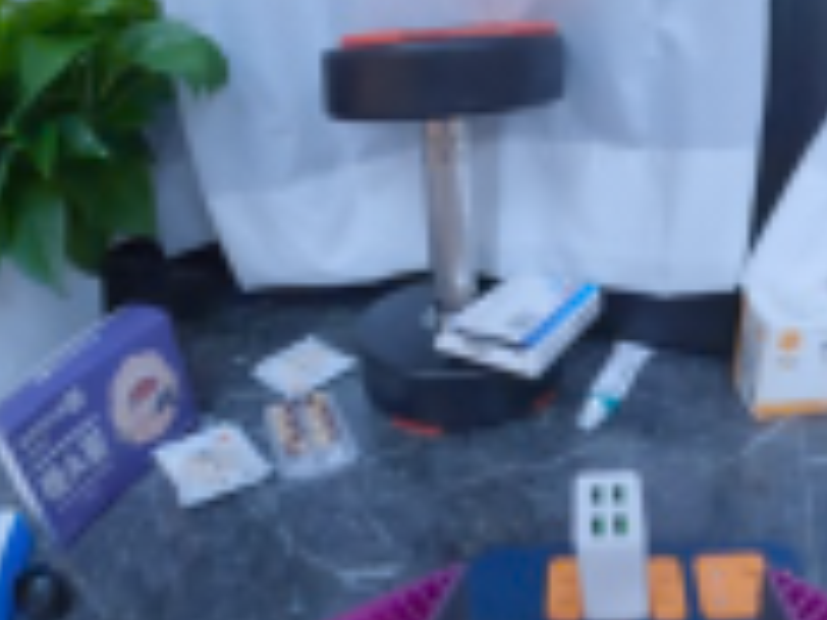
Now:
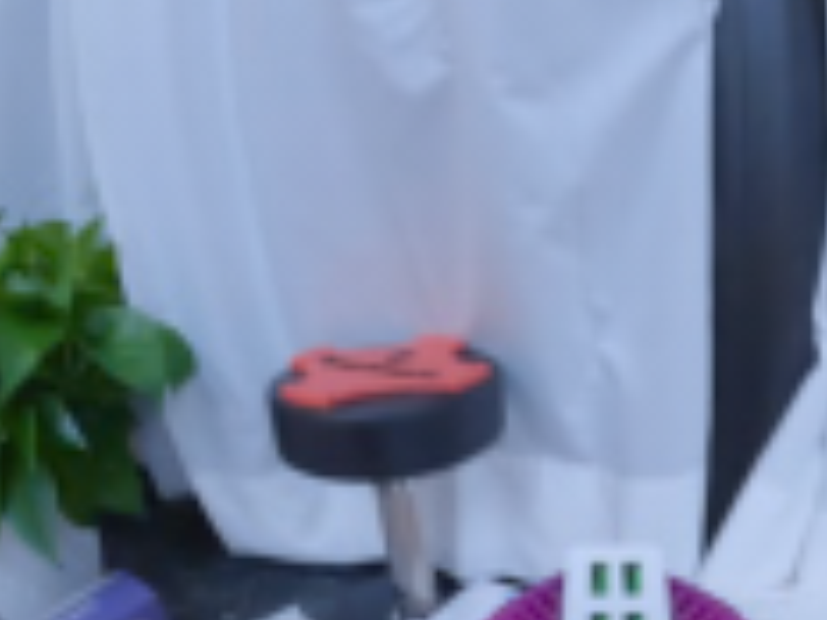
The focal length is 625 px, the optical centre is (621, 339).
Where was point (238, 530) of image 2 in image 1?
[256, 260]
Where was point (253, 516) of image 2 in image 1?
[275, 237]
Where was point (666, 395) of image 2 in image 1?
[724, 70]
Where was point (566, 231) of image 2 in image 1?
out of view
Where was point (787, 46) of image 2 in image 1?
out of view
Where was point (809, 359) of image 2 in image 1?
out of view
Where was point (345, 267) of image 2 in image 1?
out of view
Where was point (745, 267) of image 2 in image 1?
out of view
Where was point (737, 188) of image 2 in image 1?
out of view
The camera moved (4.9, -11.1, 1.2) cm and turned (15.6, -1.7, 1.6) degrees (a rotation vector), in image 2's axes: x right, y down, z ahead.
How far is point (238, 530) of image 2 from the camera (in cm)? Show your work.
Match in image 1: (256, 260)
Lens distortion: too large to triangulate
Depth ≈ 49.9 cm
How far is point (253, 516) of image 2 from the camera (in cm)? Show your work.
Match in image 1: (275, 237)
Lens distortion: too large to triangulate
Depth ≈ 49.4 cm
